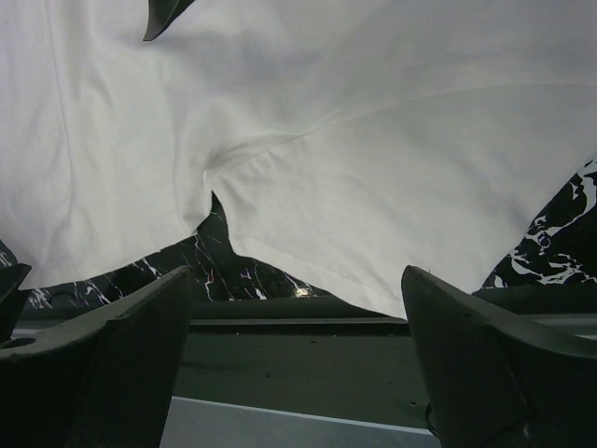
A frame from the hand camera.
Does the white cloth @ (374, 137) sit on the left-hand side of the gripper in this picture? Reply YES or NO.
NO.
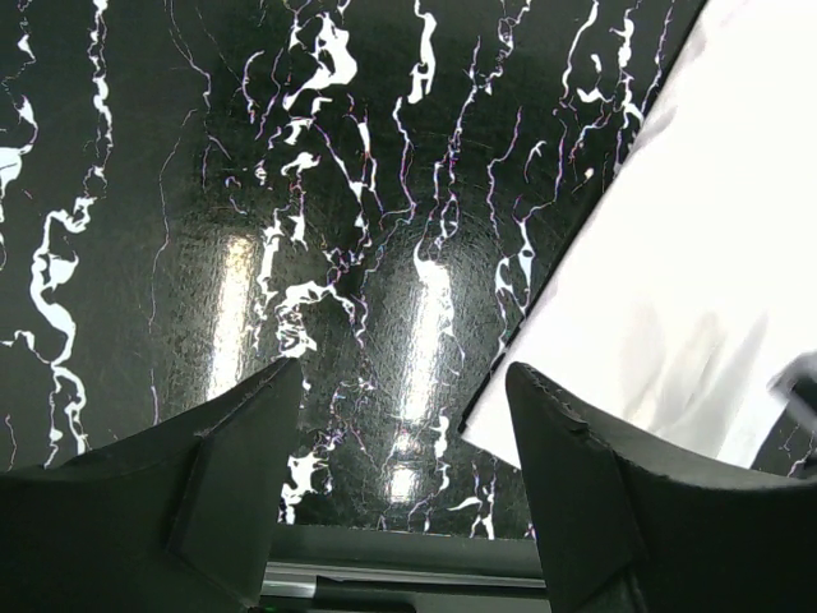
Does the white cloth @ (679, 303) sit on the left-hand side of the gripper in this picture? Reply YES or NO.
NO.
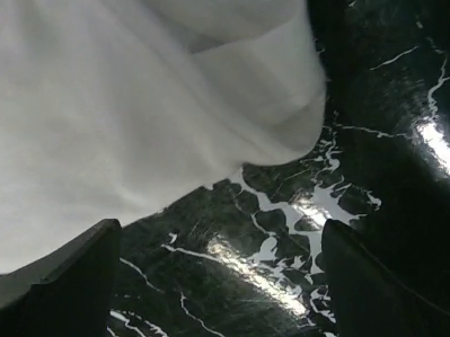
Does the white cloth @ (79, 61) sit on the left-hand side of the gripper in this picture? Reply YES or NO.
YES.
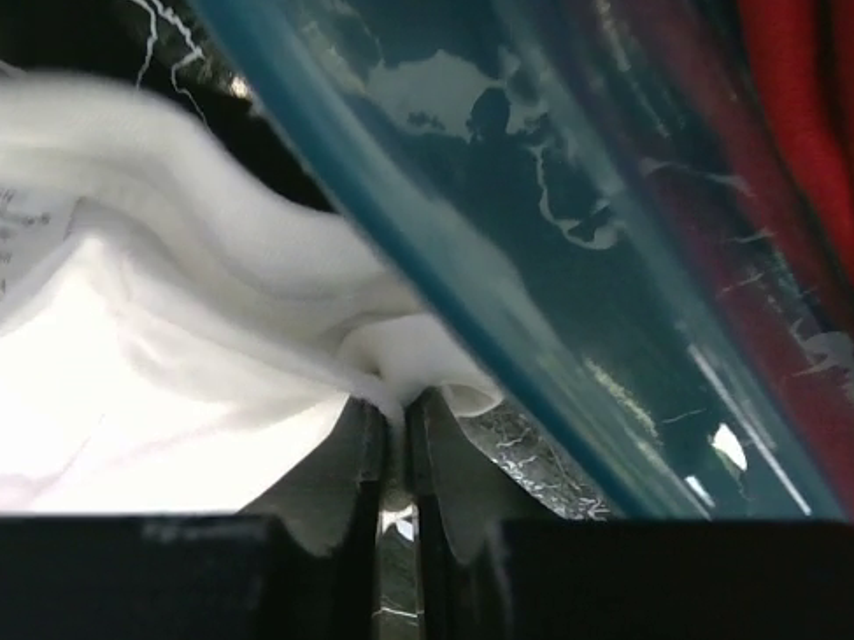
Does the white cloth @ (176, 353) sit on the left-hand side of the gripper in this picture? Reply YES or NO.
YES.
